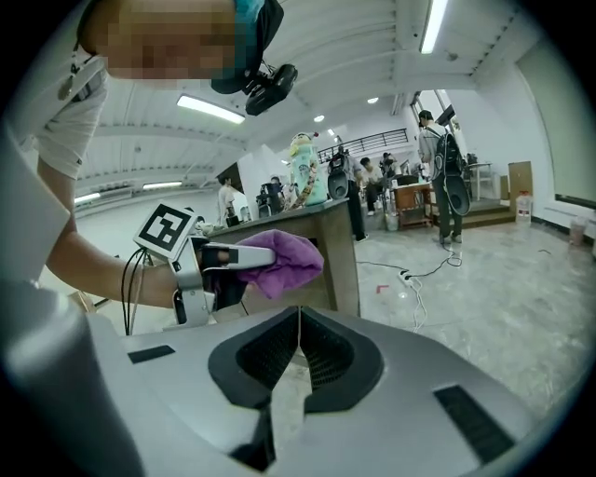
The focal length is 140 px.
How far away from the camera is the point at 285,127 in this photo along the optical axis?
2.660 metres

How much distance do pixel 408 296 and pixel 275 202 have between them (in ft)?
3.646

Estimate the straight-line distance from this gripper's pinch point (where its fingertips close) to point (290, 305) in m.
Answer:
0.321

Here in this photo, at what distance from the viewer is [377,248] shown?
1.769m

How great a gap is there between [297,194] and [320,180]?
75 millimetres

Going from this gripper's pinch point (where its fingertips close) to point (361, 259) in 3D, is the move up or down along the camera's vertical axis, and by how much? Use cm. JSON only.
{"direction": "down", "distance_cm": 19.2}

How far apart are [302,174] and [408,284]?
3.799 ft

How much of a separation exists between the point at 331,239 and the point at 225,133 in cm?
347.6

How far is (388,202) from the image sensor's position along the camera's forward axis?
2643 millimetres

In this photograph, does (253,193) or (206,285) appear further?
(253,193)

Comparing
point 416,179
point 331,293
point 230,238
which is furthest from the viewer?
point 416,179

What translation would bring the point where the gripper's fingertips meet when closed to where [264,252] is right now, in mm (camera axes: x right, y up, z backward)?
(-44, 32, -96)

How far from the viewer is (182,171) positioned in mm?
3180

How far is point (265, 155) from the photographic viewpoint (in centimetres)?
337.0

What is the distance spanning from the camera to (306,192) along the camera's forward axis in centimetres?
36.1

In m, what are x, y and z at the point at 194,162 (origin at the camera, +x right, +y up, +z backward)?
(-2.987, 2.179, -3.180)

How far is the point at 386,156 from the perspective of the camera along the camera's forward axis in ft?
11.587

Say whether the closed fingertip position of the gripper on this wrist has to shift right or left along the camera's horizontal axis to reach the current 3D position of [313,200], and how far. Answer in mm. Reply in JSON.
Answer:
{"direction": "right", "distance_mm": 46}

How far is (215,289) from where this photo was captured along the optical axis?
0.181m

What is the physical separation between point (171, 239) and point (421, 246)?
2089 millimetres

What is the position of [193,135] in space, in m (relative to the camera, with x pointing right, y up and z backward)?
(-2.121, 2.076, -2.046)

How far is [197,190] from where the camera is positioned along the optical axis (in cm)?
456.9

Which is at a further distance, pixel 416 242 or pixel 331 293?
pixel 416 242

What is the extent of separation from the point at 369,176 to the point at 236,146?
323.8 centimetres

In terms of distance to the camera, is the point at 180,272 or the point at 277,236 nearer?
the point at 180,272

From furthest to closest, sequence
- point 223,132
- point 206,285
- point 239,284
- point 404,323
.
point 223,132
point 404,323
point 239,284
point 206,285

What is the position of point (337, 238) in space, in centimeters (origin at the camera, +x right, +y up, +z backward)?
(10.4, 0.0, -37.4)
